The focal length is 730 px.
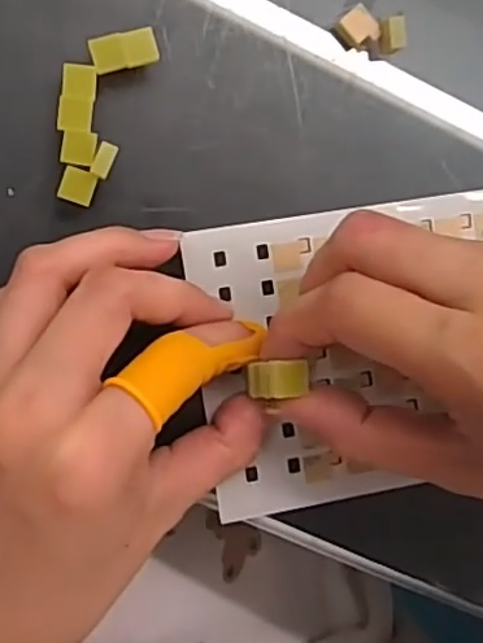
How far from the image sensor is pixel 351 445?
21.4 cm

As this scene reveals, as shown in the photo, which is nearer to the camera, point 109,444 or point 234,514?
point 109,444

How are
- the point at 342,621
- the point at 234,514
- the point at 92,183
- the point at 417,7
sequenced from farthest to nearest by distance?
1. the point at 417,7
2. the point at 342,621
3. the point at 234,514
4. the point at 92,183

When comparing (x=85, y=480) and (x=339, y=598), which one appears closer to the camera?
(x=85, y=480)

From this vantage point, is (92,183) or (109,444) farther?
(92,183)

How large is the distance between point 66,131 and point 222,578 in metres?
0.227

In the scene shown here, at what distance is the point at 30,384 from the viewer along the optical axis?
0.618ft

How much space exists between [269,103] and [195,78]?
2.6 cm

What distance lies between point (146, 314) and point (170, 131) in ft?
0.215

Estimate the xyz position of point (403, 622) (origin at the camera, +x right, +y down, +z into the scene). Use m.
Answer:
(0.095, 0.177, 0.466)

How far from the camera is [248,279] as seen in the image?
0.241 m

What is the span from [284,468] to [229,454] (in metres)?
0.031

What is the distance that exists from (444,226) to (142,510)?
138mm

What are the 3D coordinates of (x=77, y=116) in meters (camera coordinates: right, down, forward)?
(-0.052, -0.065, 0.221)

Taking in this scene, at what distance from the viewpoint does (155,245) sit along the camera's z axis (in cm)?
21.8

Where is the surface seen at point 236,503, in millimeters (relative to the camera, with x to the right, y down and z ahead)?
(-2, 59, 249)

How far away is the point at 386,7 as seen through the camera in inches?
39.75

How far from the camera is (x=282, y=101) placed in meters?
0.238

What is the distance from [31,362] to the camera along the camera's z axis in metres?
0.193

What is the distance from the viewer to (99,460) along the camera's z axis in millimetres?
182

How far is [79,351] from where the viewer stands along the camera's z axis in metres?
0.194

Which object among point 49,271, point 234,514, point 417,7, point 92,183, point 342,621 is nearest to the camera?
point 49,271

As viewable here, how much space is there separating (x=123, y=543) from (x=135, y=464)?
0.030 meters
